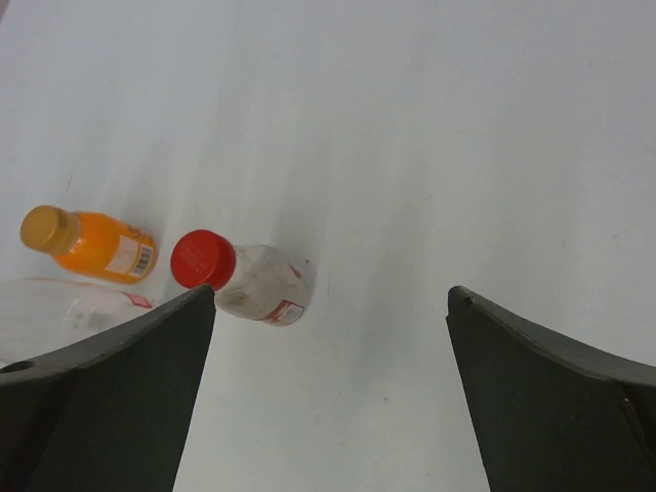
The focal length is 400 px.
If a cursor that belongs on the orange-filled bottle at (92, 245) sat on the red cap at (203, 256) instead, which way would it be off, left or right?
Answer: Right.
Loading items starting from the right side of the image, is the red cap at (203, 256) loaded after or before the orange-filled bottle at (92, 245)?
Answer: Before.
